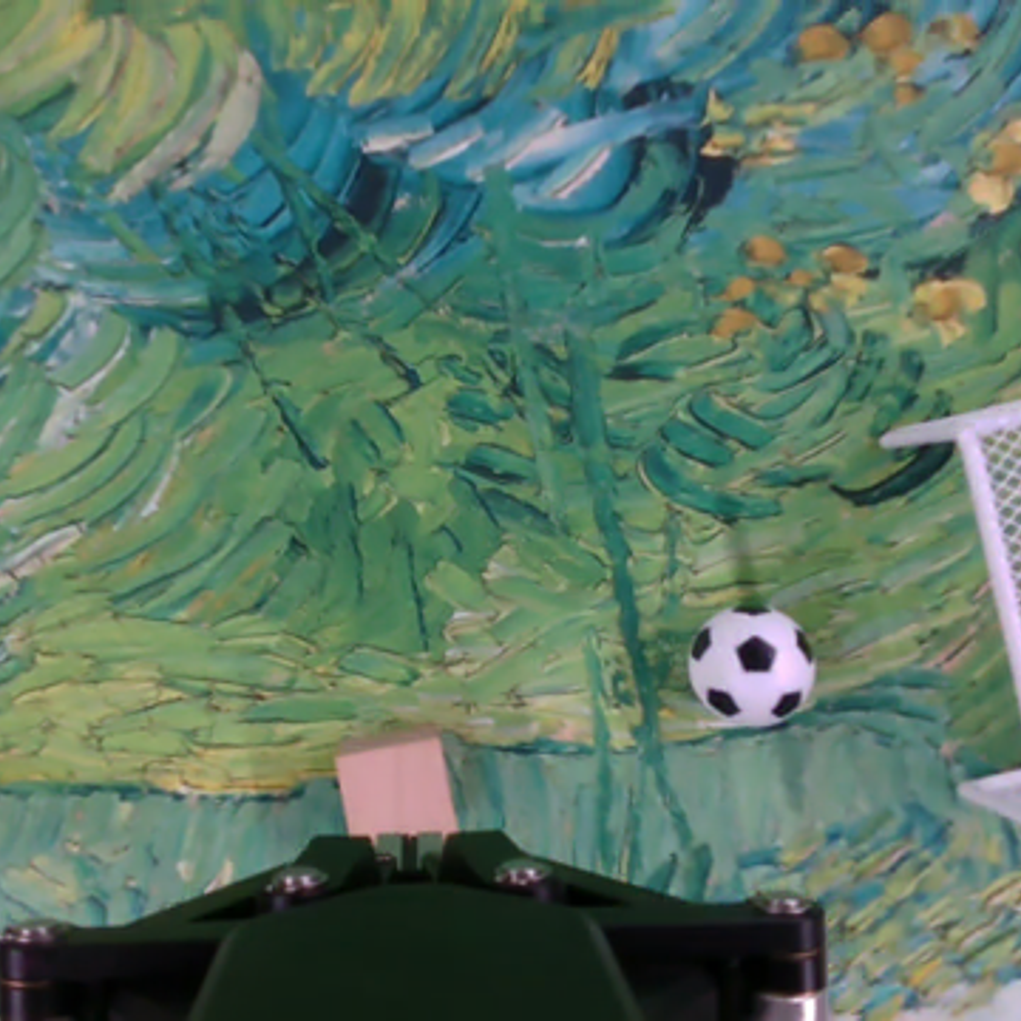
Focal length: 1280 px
**Distance of the black-and-white mini ball from the lens? (in inches) A rough figure will do.**
14

